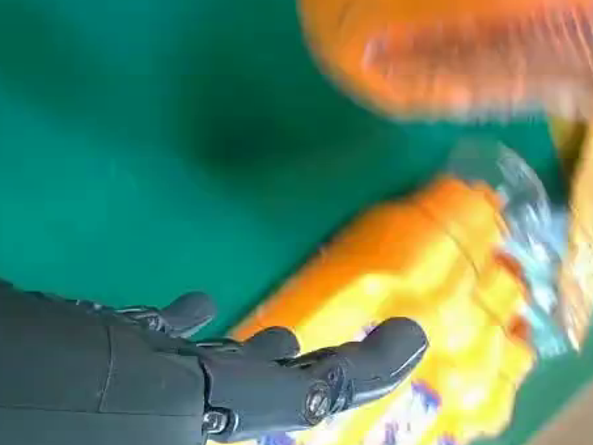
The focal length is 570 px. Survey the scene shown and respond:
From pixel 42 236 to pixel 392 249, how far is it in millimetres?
159

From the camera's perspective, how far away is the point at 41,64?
0.611 ft

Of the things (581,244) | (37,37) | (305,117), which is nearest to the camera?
(37,37)

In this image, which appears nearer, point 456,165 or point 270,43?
point 270,43

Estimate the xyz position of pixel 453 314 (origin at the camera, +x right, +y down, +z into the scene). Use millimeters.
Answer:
(84, 49, 305)

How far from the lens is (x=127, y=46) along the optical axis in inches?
7.77

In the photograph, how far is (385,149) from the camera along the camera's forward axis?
0.295 meters

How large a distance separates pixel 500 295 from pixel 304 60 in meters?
0.194

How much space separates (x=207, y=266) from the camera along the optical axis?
27.7 centimetres

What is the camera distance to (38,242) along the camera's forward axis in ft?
0.733

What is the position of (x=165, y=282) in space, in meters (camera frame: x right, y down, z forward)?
(-0.062, 0.028, 0.269)

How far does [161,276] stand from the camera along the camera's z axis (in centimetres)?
26.6

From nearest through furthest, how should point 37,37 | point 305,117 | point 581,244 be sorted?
1. point 37,37
2. point 305,117
3. point 581,244

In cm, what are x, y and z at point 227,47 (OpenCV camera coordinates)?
(-2.7, -6.8, 21.7)

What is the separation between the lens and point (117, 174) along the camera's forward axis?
22.4cm

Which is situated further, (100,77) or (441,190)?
(441,190)

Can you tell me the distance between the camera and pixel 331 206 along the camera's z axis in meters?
0.299

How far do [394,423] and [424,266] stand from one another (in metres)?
0.113

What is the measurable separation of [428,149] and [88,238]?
18.4cm

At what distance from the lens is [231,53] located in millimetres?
219

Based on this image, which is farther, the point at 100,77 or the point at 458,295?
the point at 458,295

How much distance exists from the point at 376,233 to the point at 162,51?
140 mm

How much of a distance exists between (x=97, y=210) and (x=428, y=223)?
0.521ft
